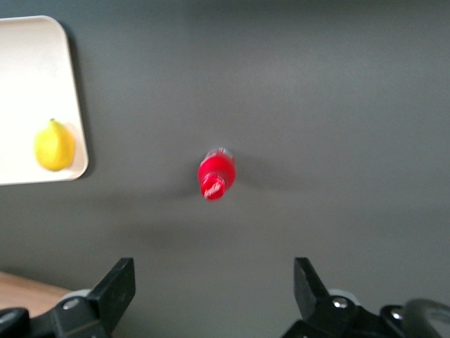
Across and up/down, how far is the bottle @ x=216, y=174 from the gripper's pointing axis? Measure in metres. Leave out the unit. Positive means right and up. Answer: -0.006, 0.023
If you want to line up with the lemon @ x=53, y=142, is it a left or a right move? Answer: left
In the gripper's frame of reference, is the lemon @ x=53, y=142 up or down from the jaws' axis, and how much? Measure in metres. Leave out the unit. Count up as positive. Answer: 0.061
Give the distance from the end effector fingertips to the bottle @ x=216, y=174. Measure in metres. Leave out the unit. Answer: 0.195
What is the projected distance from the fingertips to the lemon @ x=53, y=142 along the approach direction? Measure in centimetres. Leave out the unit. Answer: 26.8
